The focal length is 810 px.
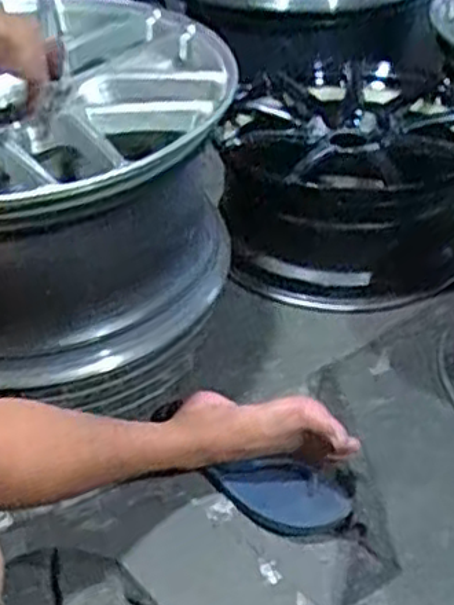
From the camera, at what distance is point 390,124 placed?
1.323 m

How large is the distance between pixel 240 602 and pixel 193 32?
2.411 ft

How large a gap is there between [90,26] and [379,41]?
0.808 metres

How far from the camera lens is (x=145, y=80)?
106.5 centimetres

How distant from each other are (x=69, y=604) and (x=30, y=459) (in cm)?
19.0

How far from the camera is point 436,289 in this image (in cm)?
129.4

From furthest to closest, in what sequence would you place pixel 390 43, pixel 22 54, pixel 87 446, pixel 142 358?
pixel 390 43 → pixel 142 358 → pixel 22 54 → pixel 87 446

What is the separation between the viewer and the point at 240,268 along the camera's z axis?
1.304 metres

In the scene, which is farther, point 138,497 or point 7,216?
point 138,497

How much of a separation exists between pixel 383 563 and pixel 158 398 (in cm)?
35.5

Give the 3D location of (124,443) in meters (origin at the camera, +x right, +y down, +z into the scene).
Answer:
(-0.109, 0.149, 0.842)

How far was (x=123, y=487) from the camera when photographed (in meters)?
0.964

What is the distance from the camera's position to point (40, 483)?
75.7 centimetres

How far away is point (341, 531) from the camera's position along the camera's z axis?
902 mm

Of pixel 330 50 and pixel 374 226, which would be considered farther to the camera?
pixel 330 50

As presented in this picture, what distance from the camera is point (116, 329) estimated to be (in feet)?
3.134

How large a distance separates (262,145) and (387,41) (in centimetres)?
44.0

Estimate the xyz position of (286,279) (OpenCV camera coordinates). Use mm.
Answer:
(90, -31, 1296)

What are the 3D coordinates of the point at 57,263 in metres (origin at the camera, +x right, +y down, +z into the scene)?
(-0.189, -0.043, 0.900)

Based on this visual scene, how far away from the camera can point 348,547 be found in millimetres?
886

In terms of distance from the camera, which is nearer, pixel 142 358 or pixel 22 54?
pixel 22 54

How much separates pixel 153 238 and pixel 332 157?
0.427m

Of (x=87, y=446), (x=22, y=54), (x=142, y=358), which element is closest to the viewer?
(x=87, y=446)
